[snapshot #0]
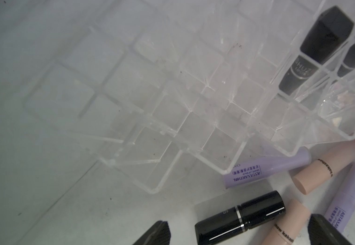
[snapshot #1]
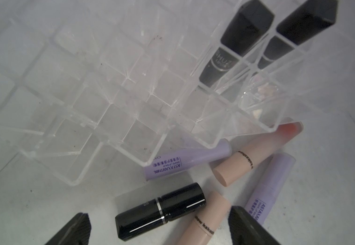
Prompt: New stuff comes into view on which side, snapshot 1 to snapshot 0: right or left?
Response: left

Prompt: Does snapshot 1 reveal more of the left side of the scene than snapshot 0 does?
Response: no

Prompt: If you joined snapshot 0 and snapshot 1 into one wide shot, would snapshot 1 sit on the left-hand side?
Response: no

